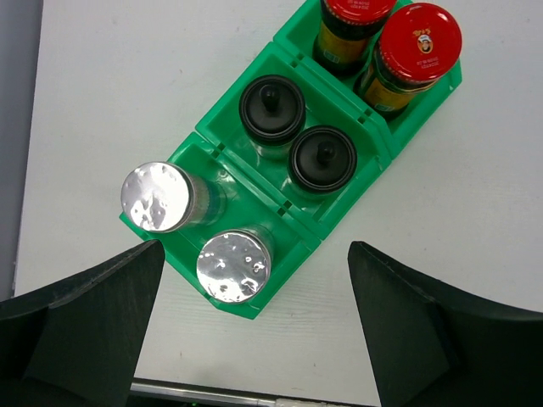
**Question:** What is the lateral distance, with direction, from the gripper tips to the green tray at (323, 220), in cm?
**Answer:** right: 6.4cm

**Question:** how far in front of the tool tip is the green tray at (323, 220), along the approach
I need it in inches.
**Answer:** 5.4in

